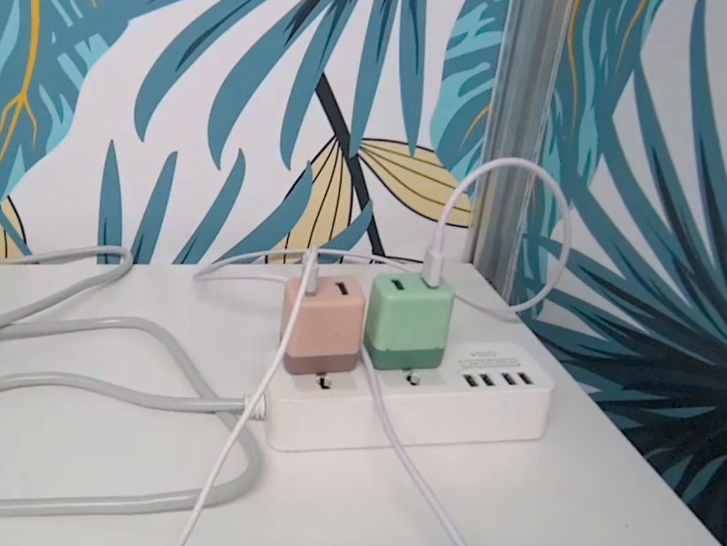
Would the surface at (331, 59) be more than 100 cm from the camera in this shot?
No
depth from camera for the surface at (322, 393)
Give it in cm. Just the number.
33.2
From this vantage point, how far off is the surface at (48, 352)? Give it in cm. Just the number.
37.2
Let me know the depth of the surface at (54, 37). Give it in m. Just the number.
0.451
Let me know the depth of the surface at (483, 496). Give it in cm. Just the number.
32.3
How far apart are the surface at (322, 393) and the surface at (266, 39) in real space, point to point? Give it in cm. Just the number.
30.7
